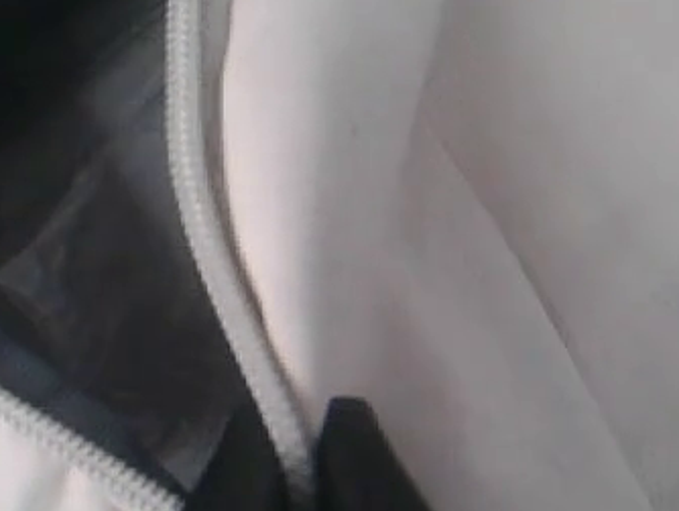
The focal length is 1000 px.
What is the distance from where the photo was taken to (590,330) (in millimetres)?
233

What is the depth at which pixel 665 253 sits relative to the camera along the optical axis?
240 mm

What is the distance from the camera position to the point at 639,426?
9.11 inches

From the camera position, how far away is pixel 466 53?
23.3 cm

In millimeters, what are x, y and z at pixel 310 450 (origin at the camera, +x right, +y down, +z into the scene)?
(-3, 20, 103)

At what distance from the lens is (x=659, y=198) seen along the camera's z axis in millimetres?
240

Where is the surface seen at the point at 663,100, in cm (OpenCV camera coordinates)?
(7.7, -3.7, 24.3)

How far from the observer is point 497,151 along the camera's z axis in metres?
0.23

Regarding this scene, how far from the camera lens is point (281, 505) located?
9.5 cm

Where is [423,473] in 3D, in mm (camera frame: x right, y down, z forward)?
(12, 30, 141)

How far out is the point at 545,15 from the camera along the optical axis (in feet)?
0.79

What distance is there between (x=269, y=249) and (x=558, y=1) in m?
0.15

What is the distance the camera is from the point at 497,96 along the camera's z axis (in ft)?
0.77
